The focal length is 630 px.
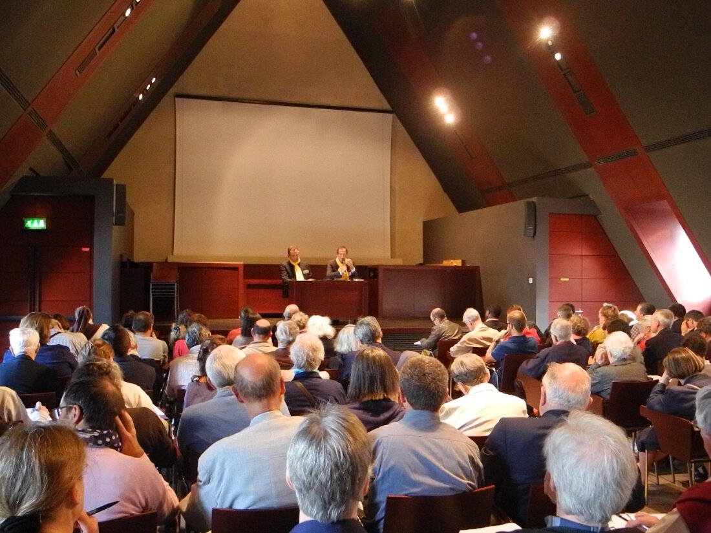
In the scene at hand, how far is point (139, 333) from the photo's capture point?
5.68m

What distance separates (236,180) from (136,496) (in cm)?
1099

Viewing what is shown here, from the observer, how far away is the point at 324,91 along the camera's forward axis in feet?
44.2

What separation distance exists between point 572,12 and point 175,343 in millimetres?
6078

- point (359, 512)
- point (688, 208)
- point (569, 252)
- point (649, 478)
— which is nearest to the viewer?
point (359, 512)

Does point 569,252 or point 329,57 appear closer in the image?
point 569,252

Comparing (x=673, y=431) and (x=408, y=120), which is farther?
(x=408, y=120)

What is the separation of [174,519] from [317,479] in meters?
1.20

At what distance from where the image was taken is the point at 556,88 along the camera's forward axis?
29.0 feet

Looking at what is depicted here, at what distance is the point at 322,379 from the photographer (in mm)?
3738

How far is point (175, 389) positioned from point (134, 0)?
4.46 m

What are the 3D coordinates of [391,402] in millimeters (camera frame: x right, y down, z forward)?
(174, 658, 3072)

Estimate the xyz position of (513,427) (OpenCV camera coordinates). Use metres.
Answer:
(0.66, 0.67, 2.64)

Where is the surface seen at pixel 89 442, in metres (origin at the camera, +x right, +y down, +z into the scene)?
(-0.93, 0.62, 2.22)

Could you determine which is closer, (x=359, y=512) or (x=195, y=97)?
(x=359, y=512)

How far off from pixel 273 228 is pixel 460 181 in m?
4.06

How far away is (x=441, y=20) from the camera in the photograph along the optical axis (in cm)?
1006

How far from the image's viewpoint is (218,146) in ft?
41.7

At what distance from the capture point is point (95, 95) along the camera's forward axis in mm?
8281

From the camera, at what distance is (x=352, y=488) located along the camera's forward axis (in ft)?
5.20

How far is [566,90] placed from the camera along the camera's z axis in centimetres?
872

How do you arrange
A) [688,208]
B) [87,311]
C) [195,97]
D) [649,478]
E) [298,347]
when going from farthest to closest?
1. [195,97]
2. [688,208]
3. [87,311]
4. [649,478]
5. [298,347]

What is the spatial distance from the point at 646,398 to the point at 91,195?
7464 millimetres
